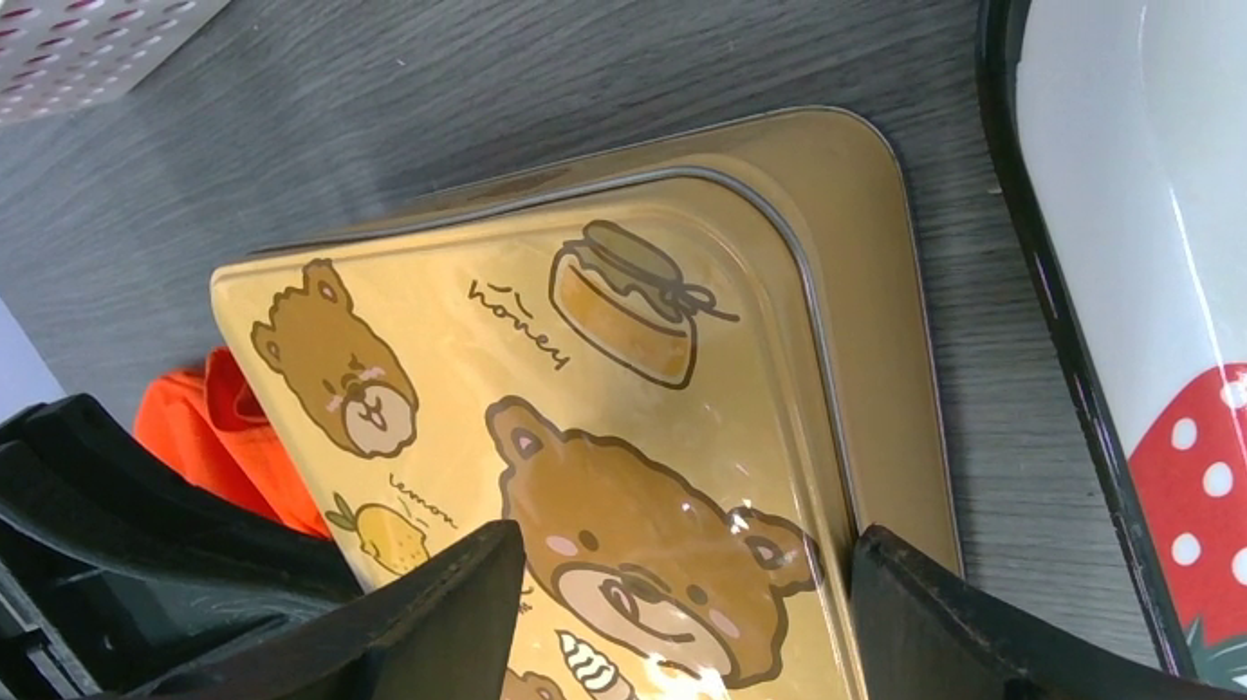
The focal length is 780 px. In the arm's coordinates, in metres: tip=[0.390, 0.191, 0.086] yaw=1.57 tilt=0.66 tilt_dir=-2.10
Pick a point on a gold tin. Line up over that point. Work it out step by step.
Gold tin: pixel (601, 352)
Where the gripper would land: (697, 521)
Offset right in the picture ~ -0.020 m
Offset up in the picture ~ 0.032 m
Picture right, in the arm's axes = (cos(yaw), sin(yaw)) = (cos(1.57), sin(1.57)) = (0.001, 1.000)
Picture up, in the arm's axes = (-sin(yaw), cos(yaw)) = (-1.000, 0.001)
Move = offset right * picture right + offset up * picture up = -0.020 * (0.001, 1.000) + 0.032 * (-1.000, 0.001) = (-0.032, -0.020) m
Target = tip + move = (0.390, 0.191) + (-0.032, -0.020) = (0.358, 0.171) m
Distance to move = sqrt((-0.032)**2 + (-0.020)**2) = 0.038 m
Lined up before moving (within 0.02 m)? 0.038 >= 0.02, so no
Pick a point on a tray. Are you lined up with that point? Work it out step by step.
Tray: pixel (1244, 215)
Where the gripper would land: (697, 521)
Offset right in the picture ~ 0.072 m
Offset up in the picture ~ 0.057 m
Picture right, in the arm's axes = (cos(yaw), sin(yaw)) = (cos(1.57), sin(1.57)) = (0.001, 1.000)
Picture up, in the arm's axes = (-sin(yaw), cos(yaw)) = (-1.000, 0.001)
Move = offset right * picture right + offset up * picture up = 0.072 * (0.001, 1.000) + 0.057 * (-1.000, 0.001) = (-0.057, 0.072) m
Target = tip + move = (0.390, 0.191) + (-0.057, 0.072) = (0.333, 0.263) m
Distance to move = sqrt((-0.057)**2 + 0.072**2) = 0.092 m
Lined up (within 0.02 m)? 0.092 >= 0.02, so no
